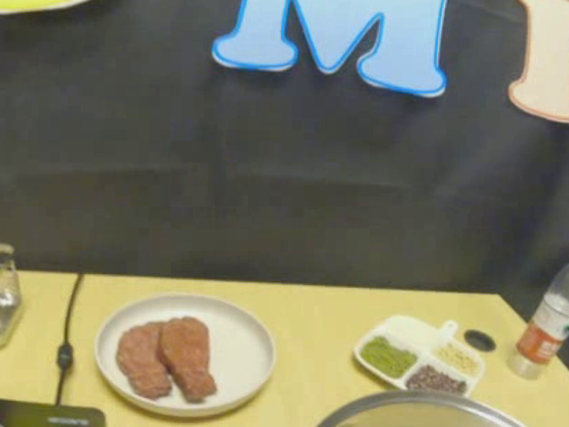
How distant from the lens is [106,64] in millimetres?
538

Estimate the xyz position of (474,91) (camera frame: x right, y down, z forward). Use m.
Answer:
(0.317, -0.245, 0.671)

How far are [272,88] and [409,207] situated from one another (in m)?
0.317

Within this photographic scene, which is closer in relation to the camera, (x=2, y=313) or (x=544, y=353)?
(x=2, y=313)

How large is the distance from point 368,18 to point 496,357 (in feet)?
2.022

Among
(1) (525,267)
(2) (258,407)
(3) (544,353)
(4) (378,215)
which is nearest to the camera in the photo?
(2) (258,407)

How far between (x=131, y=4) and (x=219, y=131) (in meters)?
0.247

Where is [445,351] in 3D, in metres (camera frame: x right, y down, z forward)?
(0.234, 0.214, 0.567)

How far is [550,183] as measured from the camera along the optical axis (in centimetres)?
77.6

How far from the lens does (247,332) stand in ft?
1.764

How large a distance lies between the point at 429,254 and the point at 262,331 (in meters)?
0.392

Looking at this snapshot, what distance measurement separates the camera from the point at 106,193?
1.988 feet

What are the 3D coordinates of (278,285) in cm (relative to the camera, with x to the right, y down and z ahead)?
(-0.9, 13.5, 71.4)

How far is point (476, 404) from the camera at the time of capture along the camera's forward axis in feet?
1.236

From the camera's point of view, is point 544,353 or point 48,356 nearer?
point 48,356

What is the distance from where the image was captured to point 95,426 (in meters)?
0.303

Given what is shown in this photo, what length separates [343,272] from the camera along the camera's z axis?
2.442 feet

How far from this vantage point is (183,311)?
55.7 cm

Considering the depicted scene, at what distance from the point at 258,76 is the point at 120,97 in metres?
0.191

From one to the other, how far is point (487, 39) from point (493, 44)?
18mm

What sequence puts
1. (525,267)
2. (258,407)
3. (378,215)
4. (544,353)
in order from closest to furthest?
(258,407)
(544,353)
(378,215)
(525,267)

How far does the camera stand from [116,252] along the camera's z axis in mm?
642

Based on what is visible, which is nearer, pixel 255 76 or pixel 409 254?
pixel 255 76
